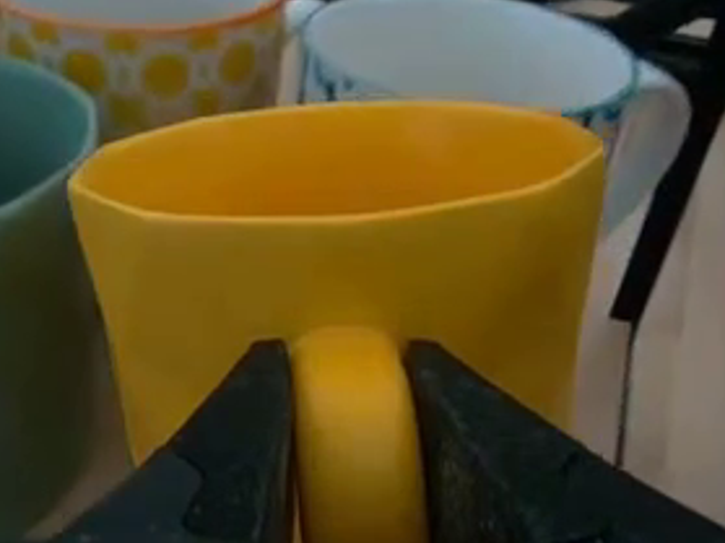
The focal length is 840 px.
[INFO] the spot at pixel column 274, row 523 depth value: 3 inches.
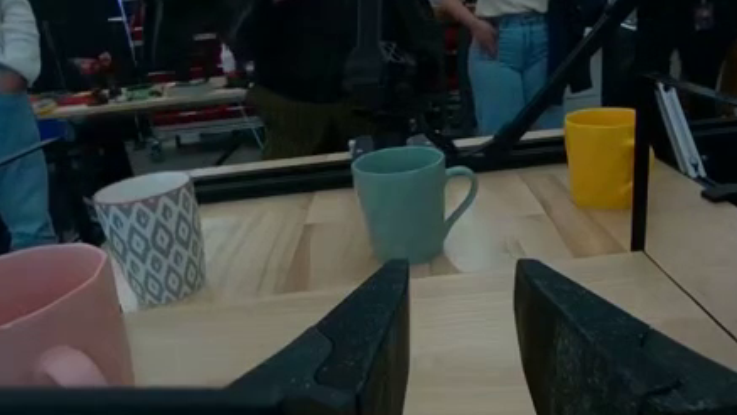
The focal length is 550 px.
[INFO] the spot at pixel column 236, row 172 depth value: 36 inches.
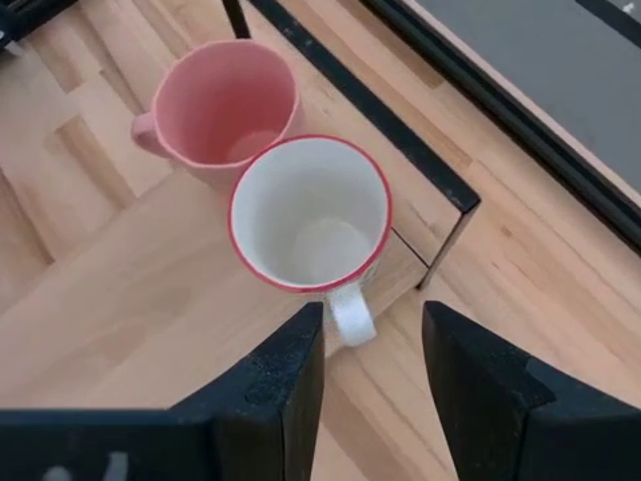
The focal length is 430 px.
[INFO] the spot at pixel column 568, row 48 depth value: 54 inches.
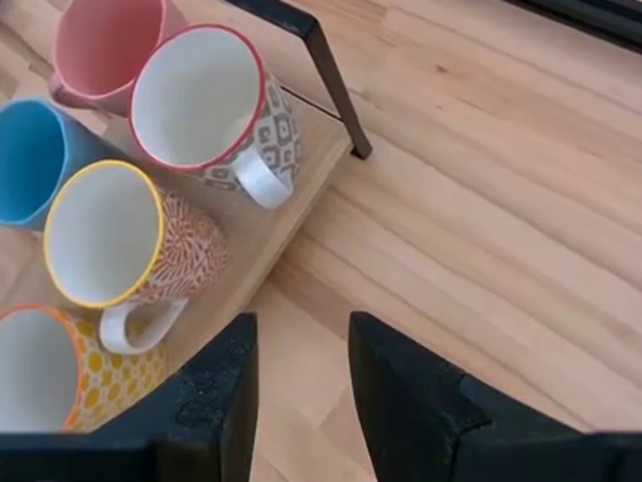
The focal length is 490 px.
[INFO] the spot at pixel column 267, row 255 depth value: 14 inches.
